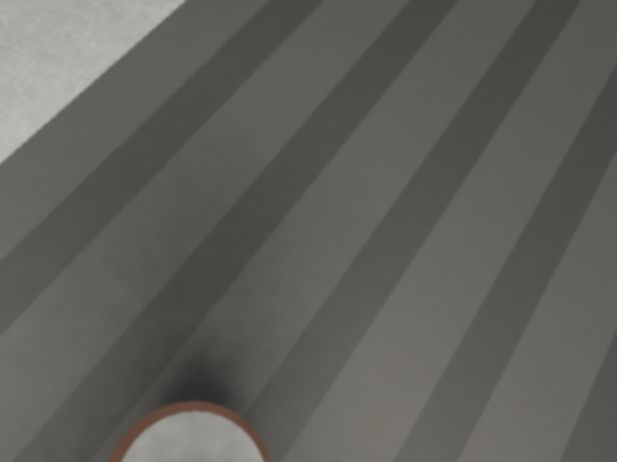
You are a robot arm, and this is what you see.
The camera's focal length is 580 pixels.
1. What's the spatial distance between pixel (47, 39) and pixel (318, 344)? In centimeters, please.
109
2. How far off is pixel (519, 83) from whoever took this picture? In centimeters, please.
33
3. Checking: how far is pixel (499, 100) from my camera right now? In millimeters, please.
322
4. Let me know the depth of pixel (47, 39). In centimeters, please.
111
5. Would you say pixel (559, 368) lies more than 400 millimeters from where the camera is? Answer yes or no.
no
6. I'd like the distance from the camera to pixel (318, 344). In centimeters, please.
25
